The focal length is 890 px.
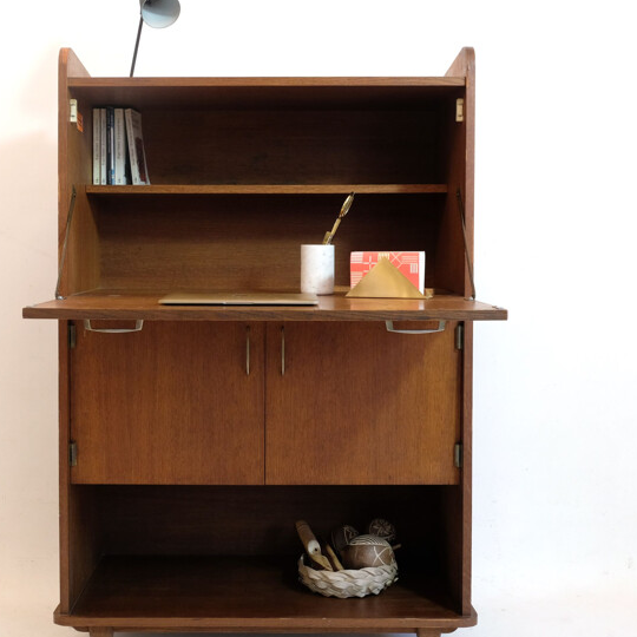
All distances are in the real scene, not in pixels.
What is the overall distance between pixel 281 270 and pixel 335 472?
66cm

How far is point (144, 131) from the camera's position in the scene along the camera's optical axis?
264 centimetres

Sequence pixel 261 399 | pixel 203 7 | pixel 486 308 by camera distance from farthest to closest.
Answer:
1. pixel 203 7
2. pixel 261 399
3. pixel 486 308

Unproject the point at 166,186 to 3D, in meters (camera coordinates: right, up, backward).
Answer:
(-0.41, 0.36, -2.39)

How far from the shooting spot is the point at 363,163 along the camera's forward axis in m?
2.69

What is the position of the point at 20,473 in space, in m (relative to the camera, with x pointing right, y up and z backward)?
(-0.96, -0.50, -2.85)

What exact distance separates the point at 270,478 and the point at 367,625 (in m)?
0.43

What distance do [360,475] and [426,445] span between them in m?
0.19

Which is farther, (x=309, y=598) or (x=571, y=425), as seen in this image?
(x=571, y=425)

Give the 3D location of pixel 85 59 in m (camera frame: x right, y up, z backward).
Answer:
(-0.74, 0.82, -2.73)

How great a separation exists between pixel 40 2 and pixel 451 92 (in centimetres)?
134

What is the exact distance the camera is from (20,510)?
112 inches

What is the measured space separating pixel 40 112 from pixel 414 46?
3.97ft

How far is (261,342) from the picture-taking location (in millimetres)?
2313

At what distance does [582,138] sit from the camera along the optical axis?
2.85m

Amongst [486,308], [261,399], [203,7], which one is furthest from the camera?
[203,7]

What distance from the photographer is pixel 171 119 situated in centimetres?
264

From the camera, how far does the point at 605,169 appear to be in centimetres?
286

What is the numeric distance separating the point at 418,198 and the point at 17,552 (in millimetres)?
1698

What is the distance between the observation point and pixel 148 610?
7.58 ft

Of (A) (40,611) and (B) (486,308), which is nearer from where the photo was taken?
(B) (486,308)

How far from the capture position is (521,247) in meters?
2.87

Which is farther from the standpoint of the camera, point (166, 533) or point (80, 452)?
point (166, 533)
